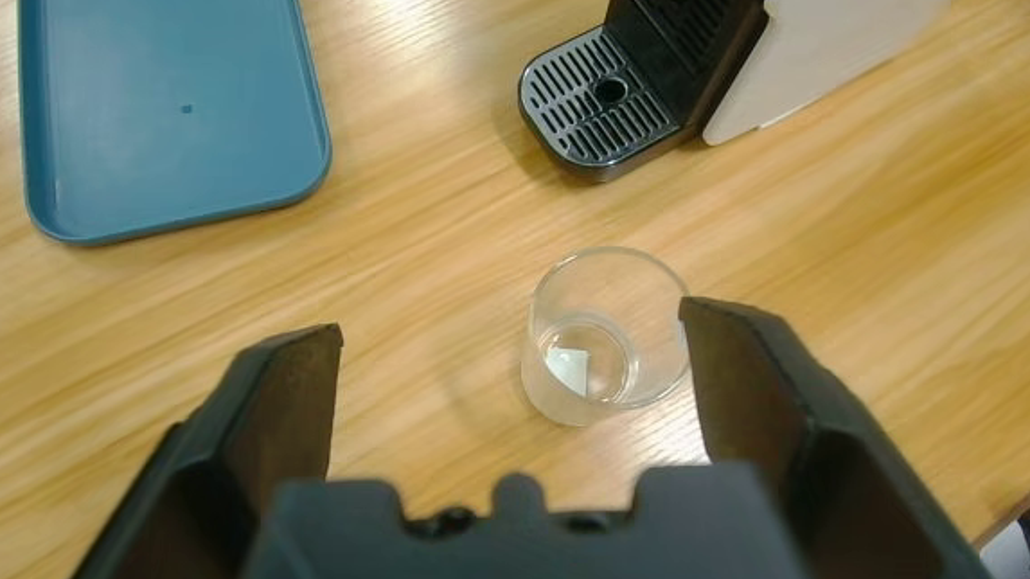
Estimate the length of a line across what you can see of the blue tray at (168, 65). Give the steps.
True size ~ 17.3 cm
Opposite edges: (19, 97), (306, 37)
Size in the image = sqrt((306 - 19)**2 + (97 - 37)**2) = 293 px
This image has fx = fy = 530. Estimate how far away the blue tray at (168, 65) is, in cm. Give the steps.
Distance = focal length * true size / size in the image = 530 * 17.3 / 293 = 31.3 cm
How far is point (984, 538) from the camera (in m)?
0.285
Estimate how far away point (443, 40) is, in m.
0.344
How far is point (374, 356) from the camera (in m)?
0.295
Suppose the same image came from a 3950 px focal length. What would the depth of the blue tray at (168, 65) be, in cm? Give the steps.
Distance = focal length * true size / size in the image = 3950 * 17.3 / 293 = 233.2 cm
